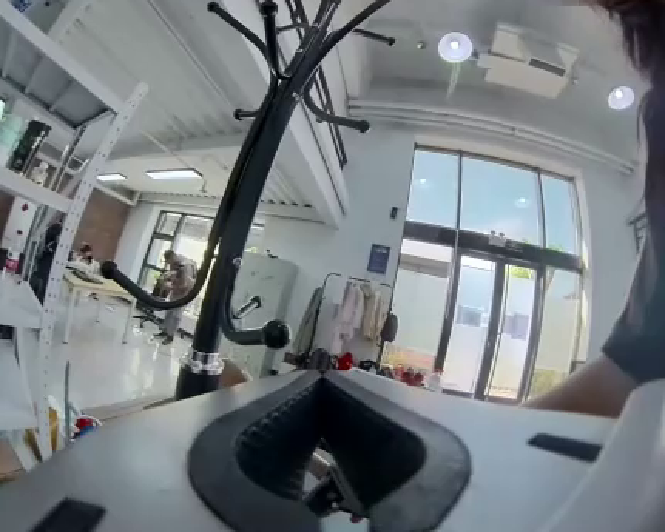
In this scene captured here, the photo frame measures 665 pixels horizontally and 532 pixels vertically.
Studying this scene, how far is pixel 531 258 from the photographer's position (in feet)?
11.19

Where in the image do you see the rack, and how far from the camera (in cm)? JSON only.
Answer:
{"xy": [239, 190], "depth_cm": 25.1}

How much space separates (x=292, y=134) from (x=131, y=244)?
4.76 meters

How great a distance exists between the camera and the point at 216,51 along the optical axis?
1072 millimetres

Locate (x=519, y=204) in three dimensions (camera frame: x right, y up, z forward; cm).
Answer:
(346.4, 109.7, 361.9)

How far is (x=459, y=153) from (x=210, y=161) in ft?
14.48

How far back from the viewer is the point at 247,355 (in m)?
3.18

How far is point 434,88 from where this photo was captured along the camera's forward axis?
3.61 metres

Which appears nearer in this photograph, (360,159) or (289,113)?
(289,113)

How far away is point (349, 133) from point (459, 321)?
3.96 m

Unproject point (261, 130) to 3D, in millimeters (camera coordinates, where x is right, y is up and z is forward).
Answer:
(-91, 176, 265)

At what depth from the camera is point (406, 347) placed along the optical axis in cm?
343.5

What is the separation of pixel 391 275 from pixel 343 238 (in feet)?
3.15

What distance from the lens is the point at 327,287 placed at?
11.421 ft

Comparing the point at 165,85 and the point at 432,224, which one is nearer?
the point at 165,85

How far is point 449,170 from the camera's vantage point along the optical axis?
397.5cm

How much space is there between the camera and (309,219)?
3901 mm

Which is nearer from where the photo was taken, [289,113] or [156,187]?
[289,113]
